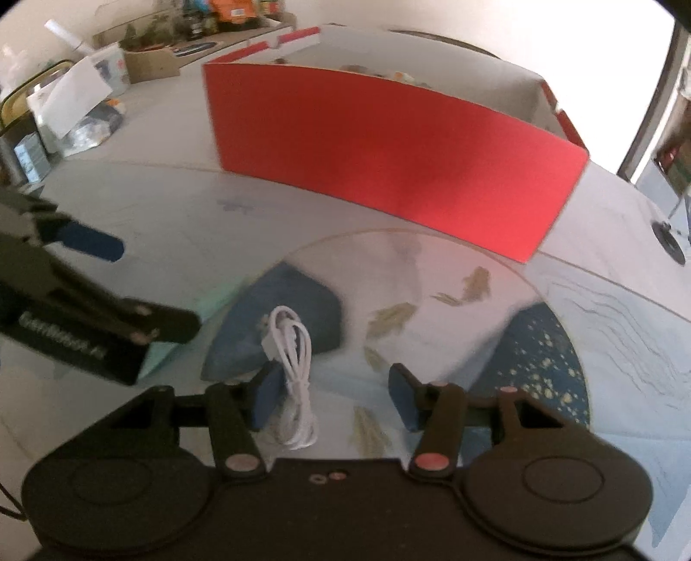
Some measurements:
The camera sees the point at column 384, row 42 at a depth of 28.5 centimeters.
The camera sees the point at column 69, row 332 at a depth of 8.0 centimeters.
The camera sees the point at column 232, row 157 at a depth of 25.4 centimeters.
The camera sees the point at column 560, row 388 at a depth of 16.5 centimeters.
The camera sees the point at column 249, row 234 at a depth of 22.6 centimeters.
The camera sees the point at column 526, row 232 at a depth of 19.7 centimeters.
